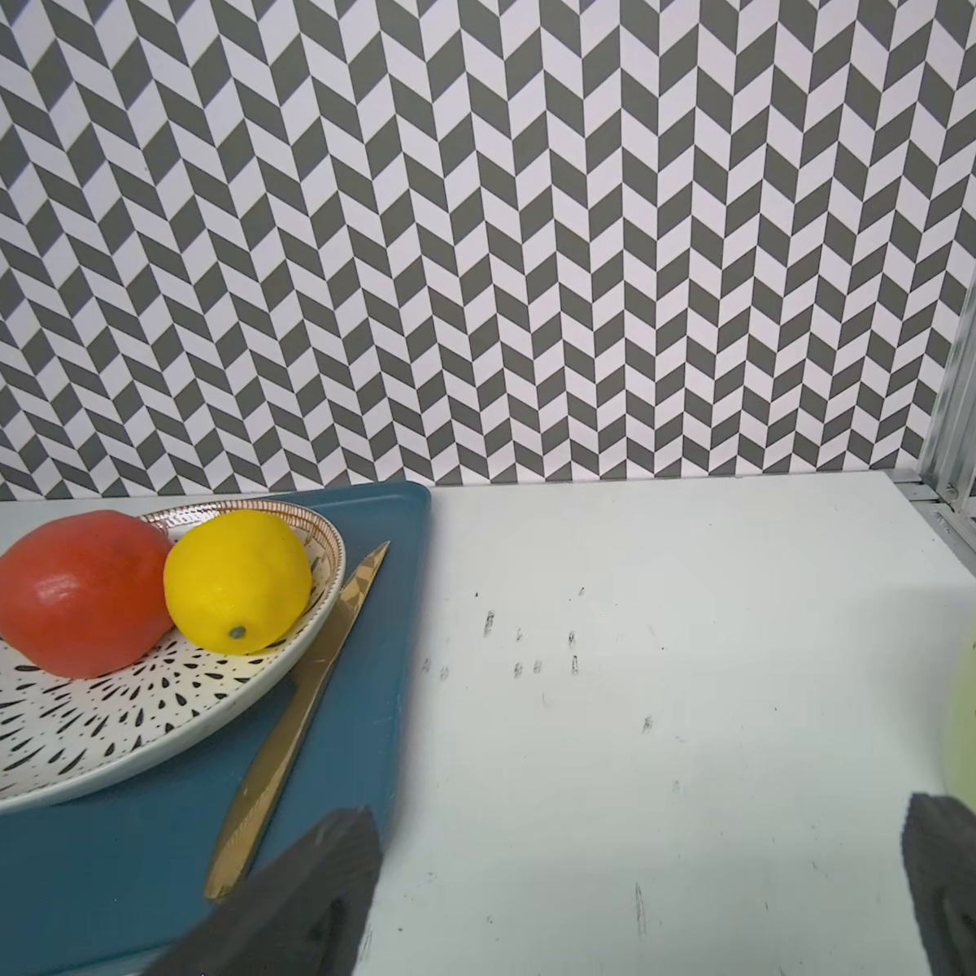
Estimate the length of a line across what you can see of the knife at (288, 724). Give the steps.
Actual size ≈ 18.9 cm
Endpoints: (211, 900), (361, 561)
Size in the image = √((361 - 211)² + (900 - 561)²) = 371 px
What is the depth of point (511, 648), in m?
0.311
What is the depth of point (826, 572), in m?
0.364
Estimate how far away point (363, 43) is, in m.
0.347
